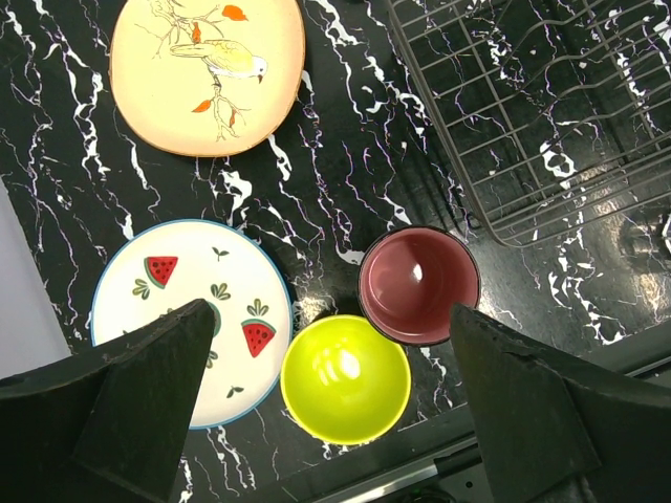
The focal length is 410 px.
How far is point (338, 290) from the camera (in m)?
0.409
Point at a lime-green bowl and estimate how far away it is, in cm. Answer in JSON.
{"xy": [346, 378], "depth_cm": 38.7}
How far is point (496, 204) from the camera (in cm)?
39.7
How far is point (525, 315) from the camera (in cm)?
39.4
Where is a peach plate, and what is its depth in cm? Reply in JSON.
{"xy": [208, 68], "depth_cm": 41.5}
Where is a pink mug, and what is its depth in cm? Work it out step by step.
Position in the image: (419, 285)
Opposite edges: (359, 286), (479, 286)
Size in pixels = 479 − 359 = 120 px
True size ≈ 8.4 cm
Depth = focal length × true size / size in pixels = 410 × 8.4 / 120 = 28.7 cm
